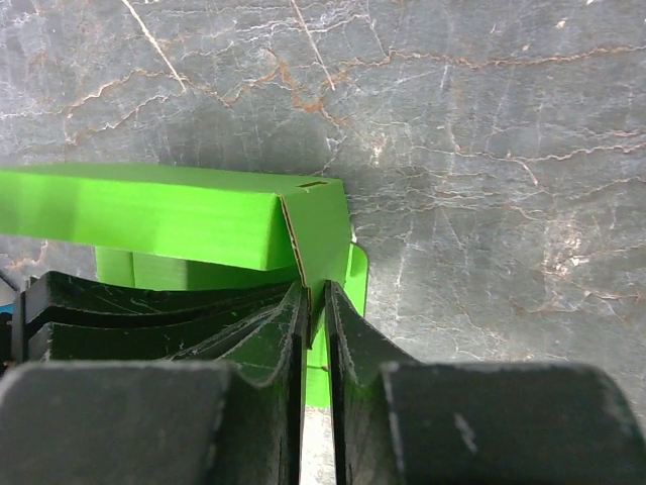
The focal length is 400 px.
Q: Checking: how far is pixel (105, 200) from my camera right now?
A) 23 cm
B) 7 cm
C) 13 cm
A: C)
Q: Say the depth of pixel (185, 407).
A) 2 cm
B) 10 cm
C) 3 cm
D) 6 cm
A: C)
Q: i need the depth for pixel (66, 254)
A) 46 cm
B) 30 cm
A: B)
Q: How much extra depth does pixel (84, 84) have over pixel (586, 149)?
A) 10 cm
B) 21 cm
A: A)
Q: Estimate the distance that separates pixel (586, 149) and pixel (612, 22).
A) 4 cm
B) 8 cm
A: A)
